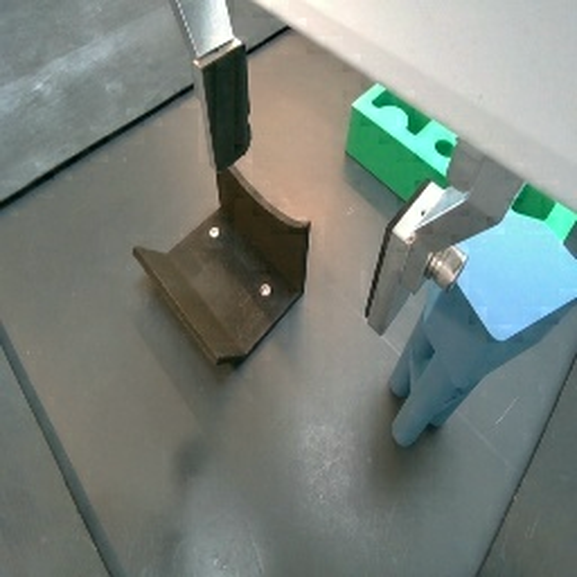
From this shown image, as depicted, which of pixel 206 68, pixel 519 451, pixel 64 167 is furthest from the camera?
pixel 64 167

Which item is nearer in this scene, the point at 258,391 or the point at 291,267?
the point at 258,391

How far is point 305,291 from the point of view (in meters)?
0.34

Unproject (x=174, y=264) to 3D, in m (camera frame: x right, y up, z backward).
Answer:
(-0.105, 0.017, -0.345)

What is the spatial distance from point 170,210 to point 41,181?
0.523 ft

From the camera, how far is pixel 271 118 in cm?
46.3

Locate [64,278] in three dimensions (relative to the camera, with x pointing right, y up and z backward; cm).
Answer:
(-21.6, 0.8, -34.6)

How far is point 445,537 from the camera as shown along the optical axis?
0.25 metres

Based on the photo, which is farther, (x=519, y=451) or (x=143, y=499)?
(x=519, y=451)

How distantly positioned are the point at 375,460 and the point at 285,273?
14.7cm

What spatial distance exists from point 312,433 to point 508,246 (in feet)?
0.57

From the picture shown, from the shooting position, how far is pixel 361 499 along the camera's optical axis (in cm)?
26.3

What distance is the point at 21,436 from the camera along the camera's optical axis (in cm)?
26.0

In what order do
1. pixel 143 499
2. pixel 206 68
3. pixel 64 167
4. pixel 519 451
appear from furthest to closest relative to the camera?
1. pixel 64 167
2. pixel 519 451
3. pixel 143 499
4. pixel 206 68

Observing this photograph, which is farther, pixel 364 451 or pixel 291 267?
pixel 291 267

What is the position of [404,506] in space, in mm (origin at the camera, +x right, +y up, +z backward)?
(92, -122, -262)

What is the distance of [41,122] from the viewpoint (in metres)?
0.40

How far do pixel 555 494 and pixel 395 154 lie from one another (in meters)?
0.27

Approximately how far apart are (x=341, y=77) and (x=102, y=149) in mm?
334

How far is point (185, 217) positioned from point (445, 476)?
1.011 ft

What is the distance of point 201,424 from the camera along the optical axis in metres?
0.29

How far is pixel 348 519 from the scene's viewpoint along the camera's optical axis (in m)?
0.26

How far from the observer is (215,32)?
138 millimetres
